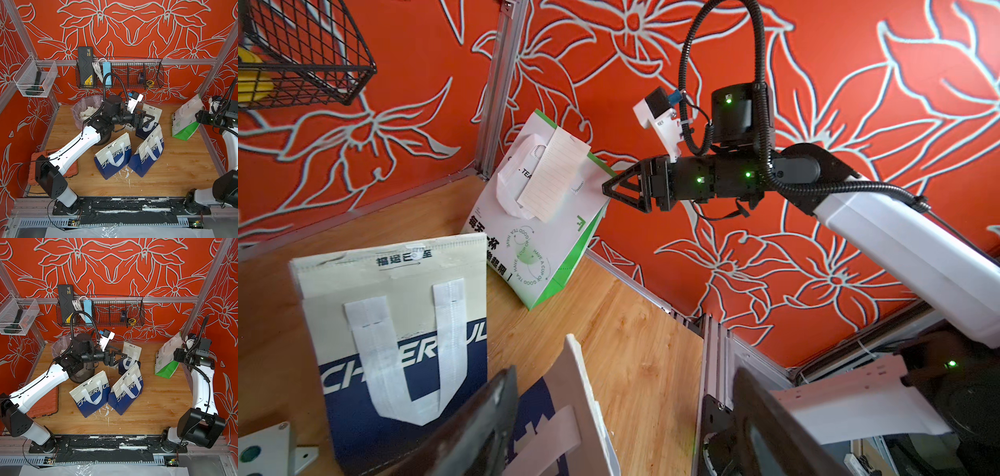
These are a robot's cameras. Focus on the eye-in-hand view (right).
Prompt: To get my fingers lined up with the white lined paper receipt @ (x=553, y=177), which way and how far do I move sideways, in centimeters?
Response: Left by 11.6 cm

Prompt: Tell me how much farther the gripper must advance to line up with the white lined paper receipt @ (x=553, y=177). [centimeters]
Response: 37.2 cm

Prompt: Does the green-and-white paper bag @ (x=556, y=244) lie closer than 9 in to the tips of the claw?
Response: No

